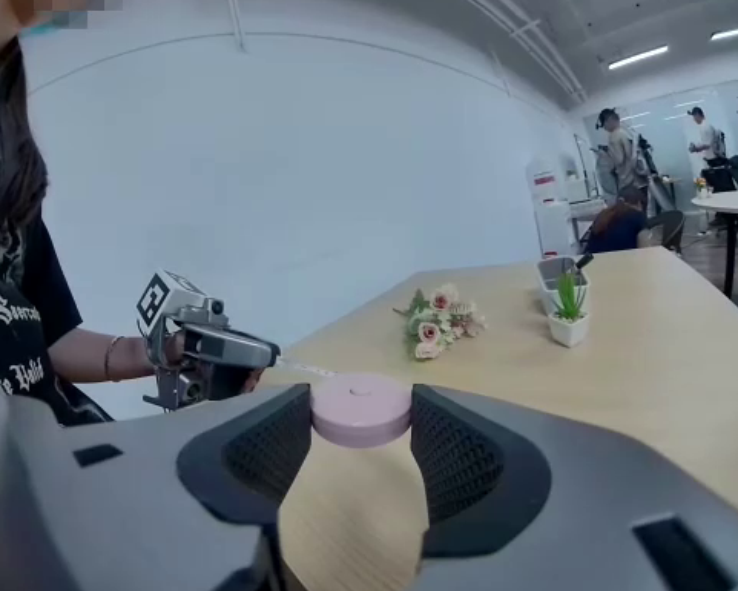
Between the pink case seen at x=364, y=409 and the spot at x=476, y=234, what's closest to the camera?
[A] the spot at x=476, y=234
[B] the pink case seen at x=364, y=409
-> [B]
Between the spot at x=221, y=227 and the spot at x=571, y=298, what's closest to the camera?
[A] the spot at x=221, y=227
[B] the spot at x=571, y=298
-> [B]
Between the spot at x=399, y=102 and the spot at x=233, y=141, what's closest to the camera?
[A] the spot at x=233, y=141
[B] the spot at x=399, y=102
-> [A]
